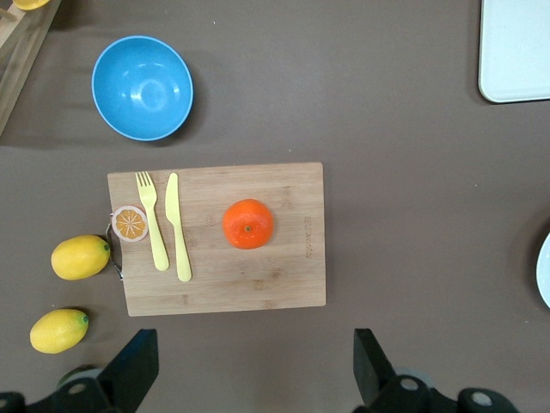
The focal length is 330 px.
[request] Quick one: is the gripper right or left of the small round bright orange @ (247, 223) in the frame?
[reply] right
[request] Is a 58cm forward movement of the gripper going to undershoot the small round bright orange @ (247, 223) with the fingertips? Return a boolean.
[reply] False
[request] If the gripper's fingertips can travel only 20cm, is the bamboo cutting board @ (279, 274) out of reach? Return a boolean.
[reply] True
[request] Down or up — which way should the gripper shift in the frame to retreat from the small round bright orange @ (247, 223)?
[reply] down
